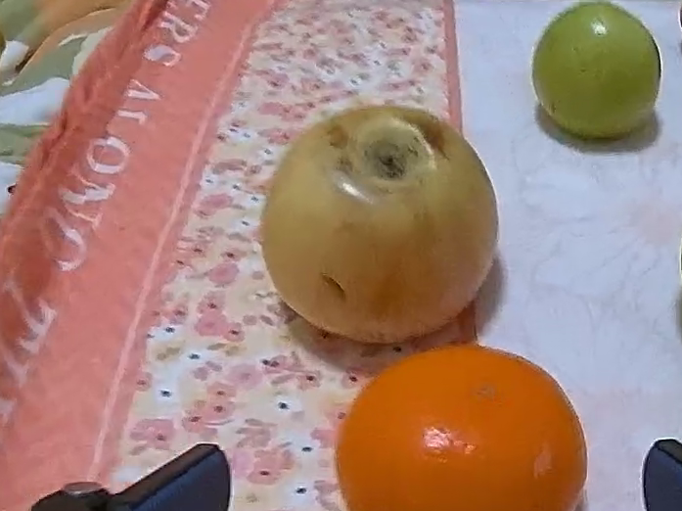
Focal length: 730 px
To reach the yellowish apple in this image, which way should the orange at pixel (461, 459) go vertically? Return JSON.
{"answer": "up"}

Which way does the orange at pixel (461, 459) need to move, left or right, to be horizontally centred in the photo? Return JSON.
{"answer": "left"}

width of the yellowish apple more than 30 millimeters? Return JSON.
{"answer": true}

